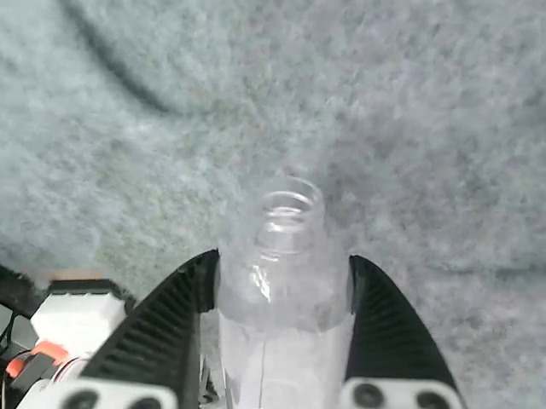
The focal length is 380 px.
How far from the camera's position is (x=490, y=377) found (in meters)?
0.172

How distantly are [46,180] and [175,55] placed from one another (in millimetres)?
85

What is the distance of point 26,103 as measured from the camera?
0.137m

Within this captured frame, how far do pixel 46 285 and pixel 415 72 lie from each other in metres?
0.214

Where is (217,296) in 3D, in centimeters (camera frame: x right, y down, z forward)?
(-2.2, 3.1, 13.1)

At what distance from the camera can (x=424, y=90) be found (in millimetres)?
106

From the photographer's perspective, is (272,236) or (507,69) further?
(272,236)

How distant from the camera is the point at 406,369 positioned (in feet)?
0.274

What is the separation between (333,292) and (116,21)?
107 mm

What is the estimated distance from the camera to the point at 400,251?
0.141 meters

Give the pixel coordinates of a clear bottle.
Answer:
[287,256]

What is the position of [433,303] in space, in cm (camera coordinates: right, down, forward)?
(6.0, 3.9, 15.3)

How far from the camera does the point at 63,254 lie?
0.619 ft

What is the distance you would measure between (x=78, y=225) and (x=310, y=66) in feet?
0.413

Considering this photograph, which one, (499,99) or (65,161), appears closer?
(499,99)

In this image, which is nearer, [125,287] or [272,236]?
[272,236]

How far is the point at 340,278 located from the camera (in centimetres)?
13.0

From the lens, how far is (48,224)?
176 millimetres
